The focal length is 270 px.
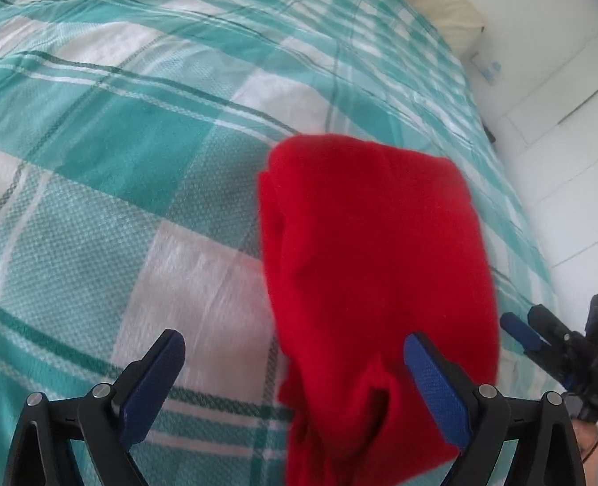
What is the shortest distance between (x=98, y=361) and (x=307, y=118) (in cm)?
21.0

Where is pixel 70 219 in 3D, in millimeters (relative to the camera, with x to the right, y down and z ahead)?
(-109, -13, 97)

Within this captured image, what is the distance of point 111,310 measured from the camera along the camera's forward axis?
9.6 cm

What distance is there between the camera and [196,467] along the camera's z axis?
8.3 centimetres

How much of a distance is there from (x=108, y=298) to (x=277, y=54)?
276mm

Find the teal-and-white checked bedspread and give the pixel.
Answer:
[119,191]

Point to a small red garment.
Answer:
(376, 262)

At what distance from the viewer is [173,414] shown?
0.300 feet

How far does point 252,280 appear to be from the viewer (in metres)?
0.137

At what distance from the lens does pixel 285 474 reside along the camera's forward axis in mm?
100

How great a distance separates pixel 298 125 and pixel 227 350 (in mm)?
160

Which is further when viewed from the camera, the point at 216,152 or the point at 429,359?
the point at 216,152

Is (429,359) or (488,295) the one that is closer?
(429,359)

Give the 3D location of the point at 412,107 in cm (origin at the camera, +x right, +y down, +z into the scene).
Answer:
(20.1, -24.1, 41.4)

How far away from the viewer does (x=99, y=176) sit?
0.361ft

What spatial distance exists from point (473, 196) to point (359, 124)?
0.745 feet

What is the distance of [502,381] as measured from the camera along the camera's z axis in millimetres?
223

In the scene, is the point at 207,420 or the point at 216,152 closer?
the point at 207,420

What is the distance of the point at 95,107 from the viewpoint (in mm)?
120
